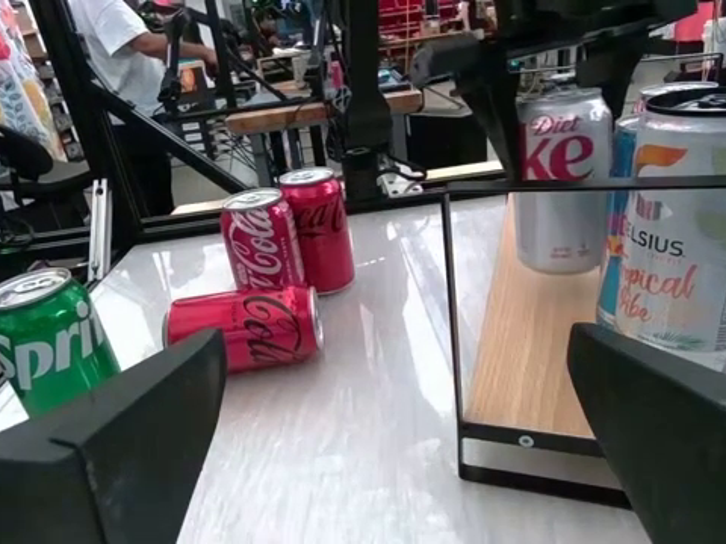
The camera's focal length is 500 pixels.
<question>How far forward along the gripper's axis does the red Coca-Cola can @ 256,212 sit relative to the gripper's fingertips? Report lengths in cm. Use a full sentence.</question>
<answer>The gripper's remaining advance to be level with the red Coca-Cola can @ 256,212 is 31.3 centimeters.</answer>
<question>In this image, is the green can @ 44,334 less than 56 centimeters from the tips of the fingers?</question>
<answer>Yes</answer>
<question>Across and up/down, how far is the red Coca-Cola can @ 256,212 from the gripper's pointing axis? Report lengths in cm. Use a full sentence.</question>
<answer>The in-plane displacement from the gripper axis to the red Coca-Cola can @ 256,212 amounts to 8.9 centimeters left and 4.2 centimeters down.</answer>
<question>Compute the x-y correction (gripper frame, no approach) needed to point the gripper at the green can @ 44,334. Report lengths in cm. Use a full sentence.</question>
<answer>The sideways and vertical offset from the gripper's axis to the green can @ 44,334 is 20.5 centimeters left and 9.0 centimeters down.</answer>
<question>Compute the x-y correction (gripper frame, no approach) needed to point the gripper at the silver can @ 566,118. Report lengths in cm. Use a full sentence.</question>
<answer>In the tool frame, pointing the fingers straight at the silver can @ 566,118 calls for a shift of 12.7 centimeters right and 3.8 centimeters up.</answer>
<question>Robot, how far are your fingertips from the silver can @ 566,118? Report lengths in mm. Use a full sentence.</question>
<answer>From the end effector fingertips to the silver can @ 566,118 it is 267 millimeters.</answer>
